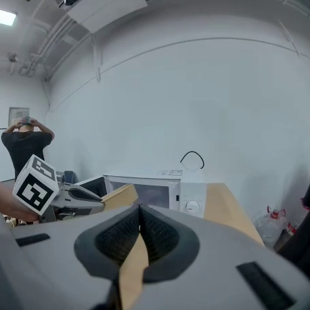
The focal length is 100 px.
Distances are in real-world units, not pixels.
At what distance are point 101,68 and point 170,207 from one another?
62.38 inches

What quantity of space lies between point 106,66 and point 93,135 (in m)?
0.895

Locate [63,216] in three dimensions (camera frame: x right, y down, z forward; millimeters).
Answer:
(-183, 130, 144)

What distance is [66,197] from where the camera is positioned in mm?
156

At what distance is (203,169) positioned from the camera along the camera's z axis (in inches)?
32.18

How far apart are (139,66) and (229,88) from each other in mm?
853

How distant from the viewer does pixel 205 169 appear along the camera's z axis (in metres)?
0.812

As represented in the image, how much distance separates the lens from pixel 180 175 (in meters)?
0.354

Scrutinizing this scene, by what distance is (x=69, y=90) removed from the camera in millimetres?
1133

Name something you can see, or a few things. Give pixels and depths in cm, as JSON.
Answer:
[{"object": "container", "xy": [122, 196], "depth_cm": 26.2}]

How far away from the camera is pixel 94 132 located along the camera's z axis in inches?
42.14

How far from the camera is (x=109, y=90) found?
0.943 metres

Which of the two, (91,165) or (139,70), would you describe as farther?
(91,165)

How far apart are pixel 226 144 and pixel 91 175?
1505mm

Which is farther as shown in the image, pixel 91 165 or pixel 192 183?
pixel 91 165

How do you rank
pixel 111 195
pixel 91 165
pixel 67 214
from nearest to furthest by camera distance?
pixel 67 214
pixel 111 195
pixel 91 165

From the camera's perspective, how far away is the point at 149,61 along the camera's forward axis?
78.9 centimetres

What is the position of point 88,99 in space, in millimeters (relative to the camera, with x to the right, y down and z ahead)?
(-824, -708, 1037)
